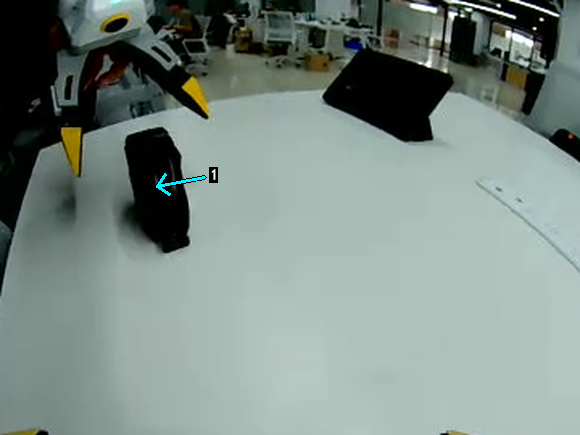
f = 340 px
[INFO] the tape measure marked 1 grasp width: 47mm
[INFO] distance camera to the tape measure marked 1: 286mm
